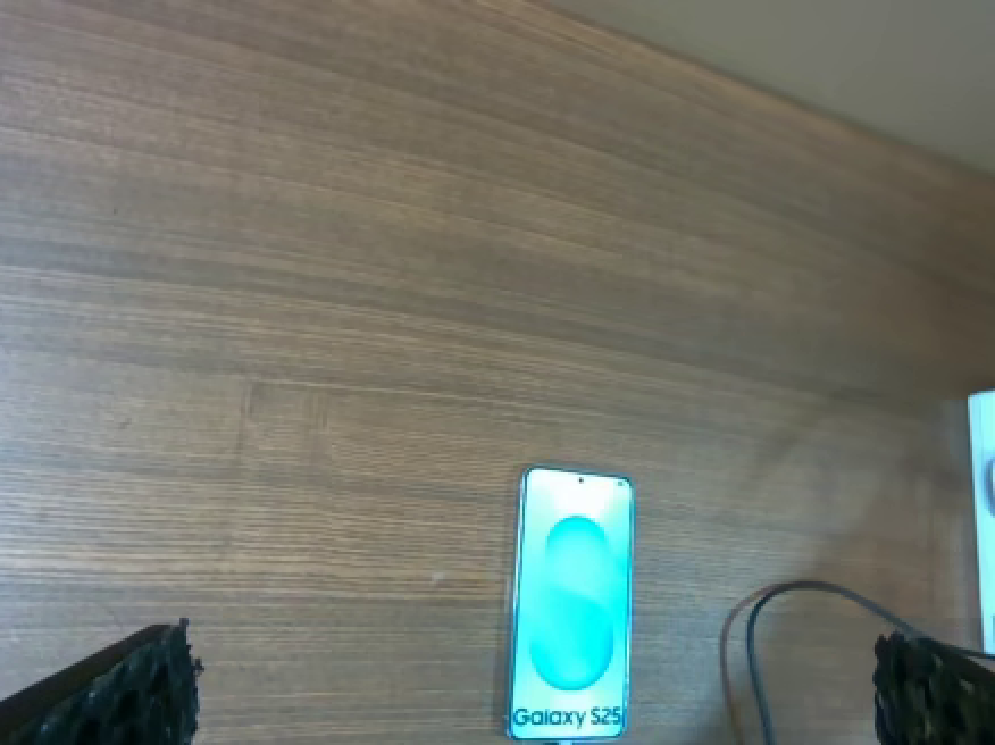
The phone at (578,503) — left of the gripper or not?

Nope

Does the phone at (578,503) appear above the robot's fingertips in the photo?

Yep

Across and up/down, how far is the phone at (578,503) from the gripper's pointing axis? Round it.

1 in to the right, then 6 in down

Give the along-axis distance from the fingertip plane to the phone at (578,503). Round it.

11 in

